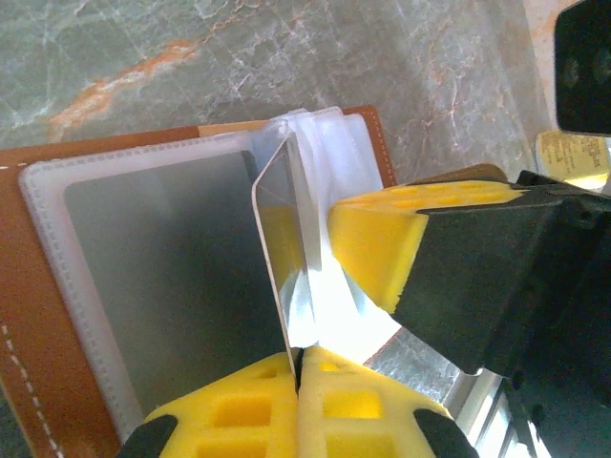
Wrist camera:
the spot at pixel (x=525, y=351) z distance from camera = 0.12 m
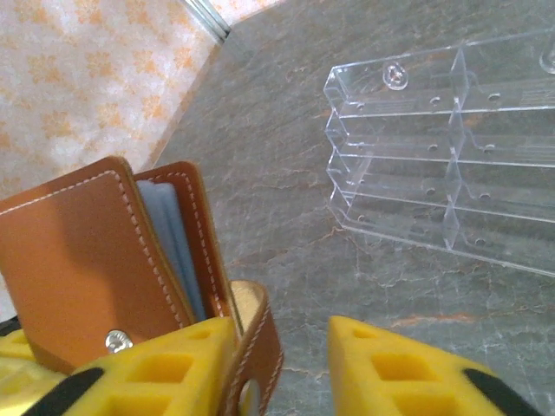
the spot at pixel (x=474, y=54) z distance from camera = 0.20 m
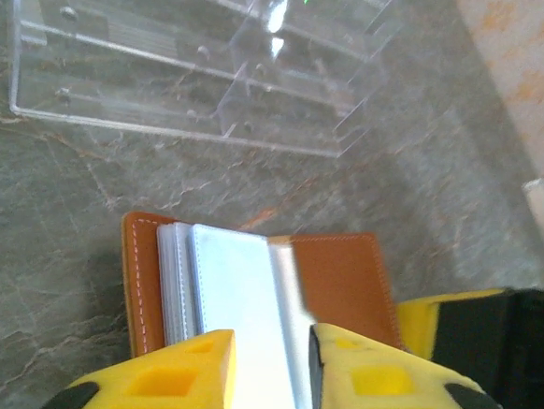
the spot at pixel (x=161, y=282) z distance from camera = 0.14 m
